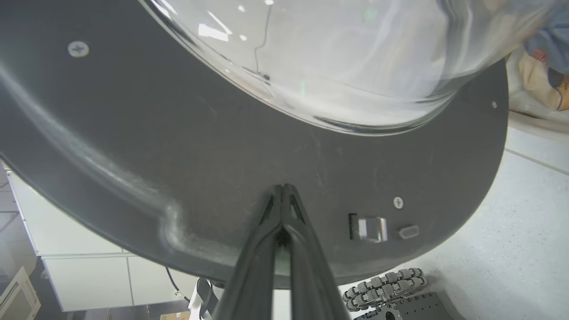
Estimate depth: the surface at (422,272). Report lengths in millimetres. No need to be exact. 746 millimeters.
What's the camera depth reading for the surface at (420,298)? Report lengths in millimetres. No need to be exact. 690 millimeters.
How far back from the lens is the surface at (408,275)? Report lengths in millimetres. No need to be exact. 721 millimeters.
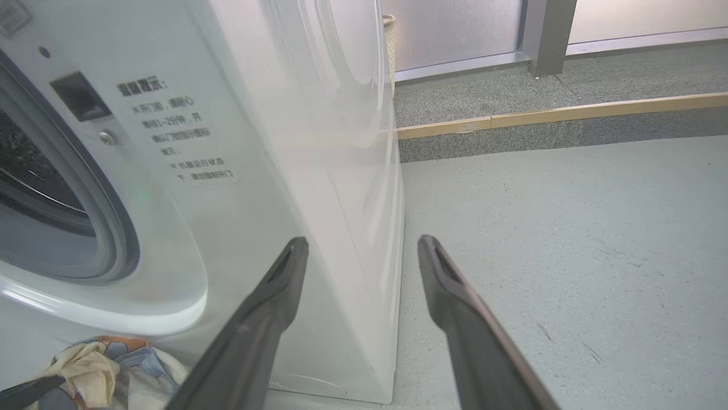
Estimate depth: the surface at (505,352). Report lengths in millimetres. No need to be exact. 62 millimeters.
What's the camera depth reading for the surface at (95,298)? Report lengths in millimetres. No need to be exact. 304 millimeters.
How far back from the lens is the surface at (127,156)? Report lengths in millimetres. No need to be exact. 146 millimeters.
